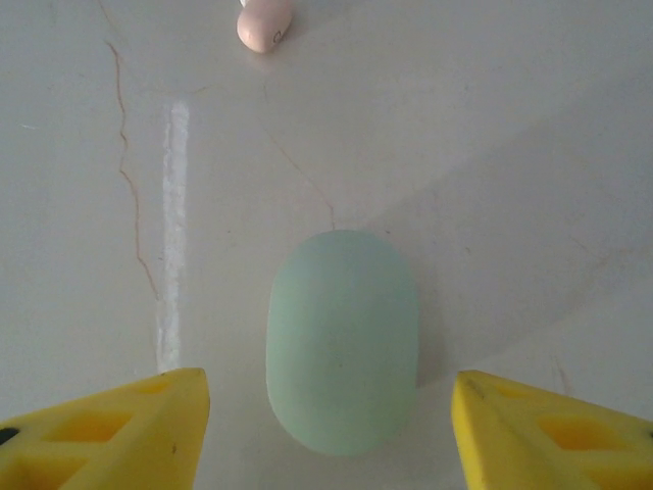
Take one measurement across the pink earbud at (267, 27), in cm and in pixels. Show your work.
Actual size ≈ 1.8 cm
Edges: (237, 27), (289, 27)
Apparent size = 289 - 237 = 52 px
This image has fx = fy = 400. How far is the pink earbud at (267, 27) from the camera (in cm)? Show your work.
Depth = focal length × actual size / apparent size = 400 × 1.8 / 52 = 13.8 cm
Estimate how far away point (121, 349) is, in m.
0.132
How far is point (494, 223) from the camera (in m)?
0.132
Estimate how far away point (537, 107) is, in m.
0.136
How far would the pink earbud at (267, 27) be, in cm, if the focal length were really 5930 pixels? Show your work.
Depth = focal length × actual size / apparent size = 5930 × 1.8 / 52 = 205.3 cm
